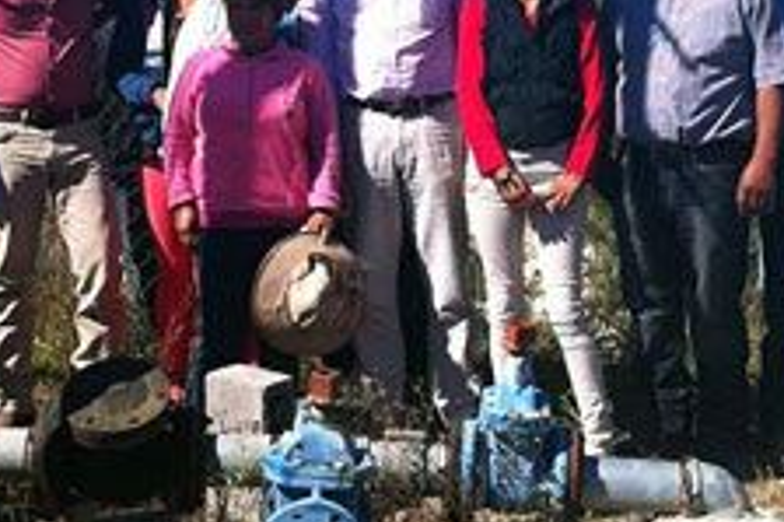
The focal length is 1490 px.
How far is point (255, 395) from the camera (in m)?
4.598
